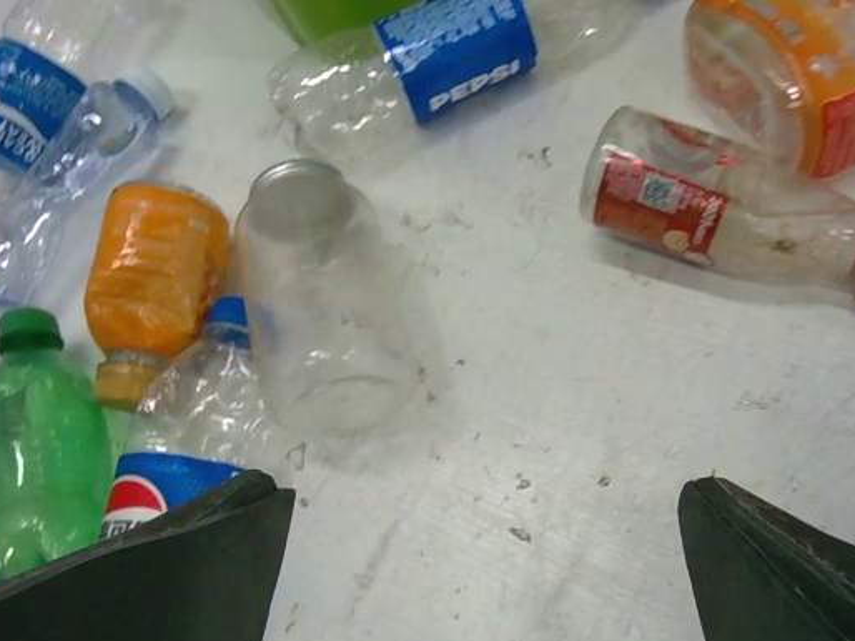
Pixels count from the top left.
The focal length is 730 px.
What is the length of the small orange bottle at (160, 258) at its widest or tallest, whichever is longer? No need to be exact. roughly 12 cm
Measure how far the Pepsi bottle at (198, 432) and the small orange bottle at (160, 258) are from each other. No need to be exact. roughly 9 cm
